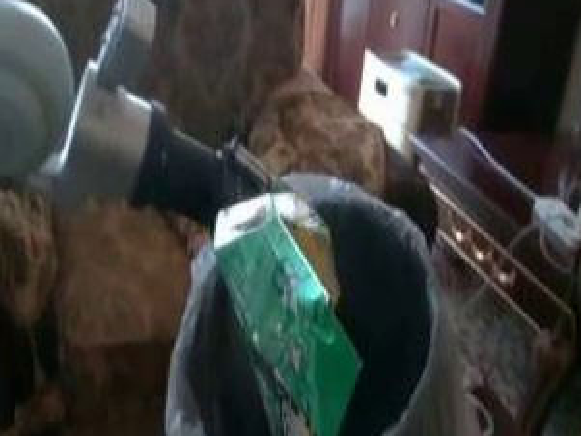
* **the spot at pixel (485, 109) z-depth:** 264 centimeters
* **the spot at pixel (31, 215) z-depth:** 126 centimeters
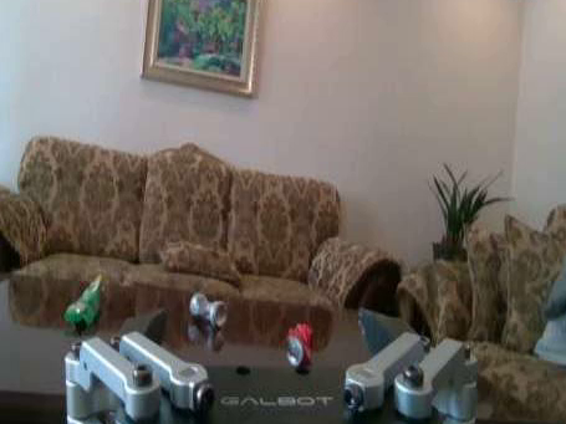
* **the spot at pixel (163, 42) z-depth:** 279 centimeters
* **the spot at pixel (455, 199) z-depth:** 317 centimeters
